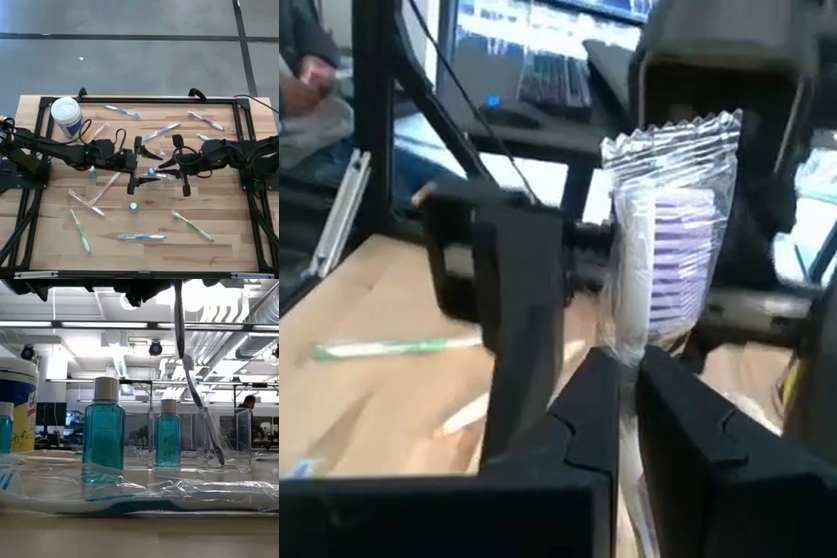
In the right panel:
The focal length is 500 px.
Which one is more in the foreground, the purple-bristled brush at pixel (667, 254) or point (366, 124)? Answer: purple-bristled brush at pixel (667, 254)
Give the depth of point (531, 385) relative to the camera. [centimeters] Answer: 12
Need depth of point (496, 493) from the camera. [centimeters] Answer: 3
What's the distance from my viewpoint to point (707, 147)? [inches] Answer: 4
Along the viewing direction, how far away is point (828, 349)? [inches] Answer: 5
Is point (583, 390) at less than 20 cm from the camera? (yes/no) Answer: Yes.
